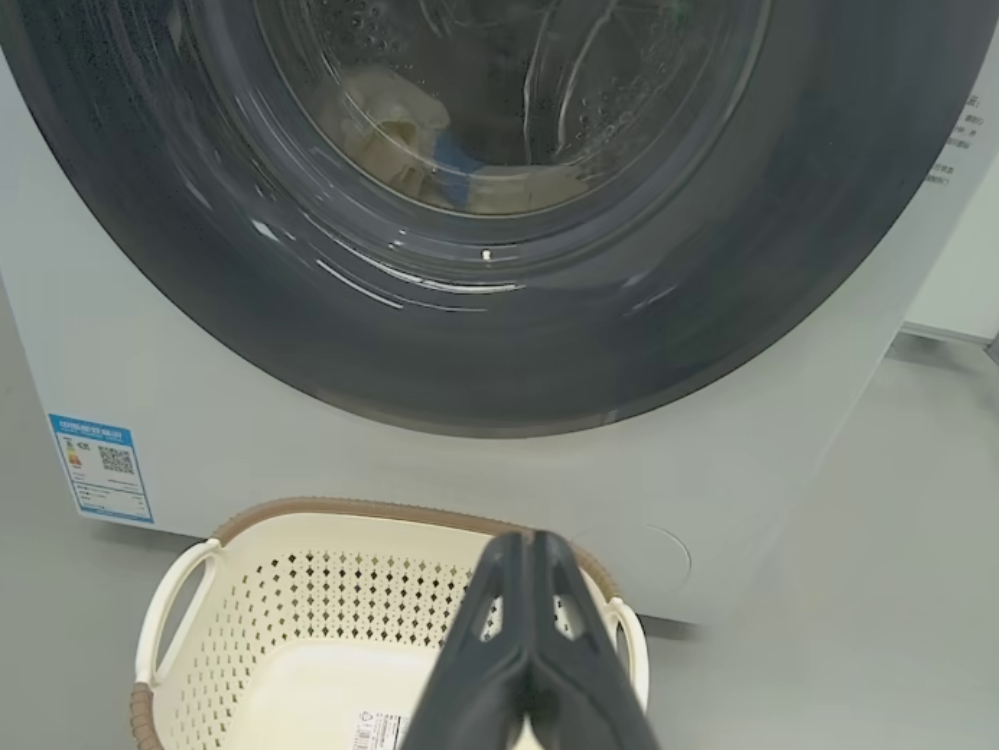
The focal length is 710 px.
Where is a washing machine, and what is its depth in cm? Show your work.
Location: (472, 218)
Endpoints: (6, 284), (918, 284)
Span in pixels = 918 - 6 = 912 px
Actual span ≈ 59.6 cm
Distance from the camera = focal length × actual span / span in pixels = 710 × 59.6 / 912 = 46.4 cm
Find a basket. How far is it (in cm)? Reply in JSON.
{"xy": [273, 703], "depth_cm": 54.5}
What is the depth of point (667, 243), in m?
0.400
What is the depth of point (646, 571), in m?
0.608
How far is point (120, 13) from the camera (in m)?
0.348
